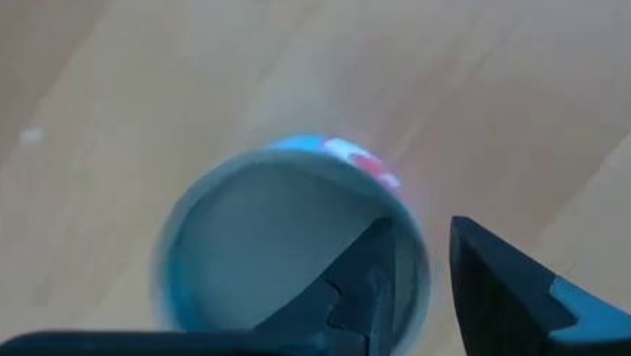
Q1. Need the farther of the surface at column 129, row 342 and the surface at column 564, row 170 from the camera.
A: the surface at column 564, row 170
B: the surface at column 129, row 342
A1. A

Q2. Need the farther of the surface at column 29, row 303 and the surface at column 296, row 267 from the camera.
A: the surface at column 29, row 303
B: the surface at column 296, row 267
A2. A

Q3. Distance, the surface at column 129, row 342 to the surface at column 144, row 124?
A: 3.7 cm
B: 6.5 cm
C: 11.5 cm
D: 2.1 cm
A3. C

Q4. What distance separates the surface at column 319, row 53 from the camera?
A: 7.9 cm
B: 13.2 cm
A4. B

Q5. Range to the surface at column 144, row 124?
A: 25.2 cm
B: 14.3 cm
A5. B

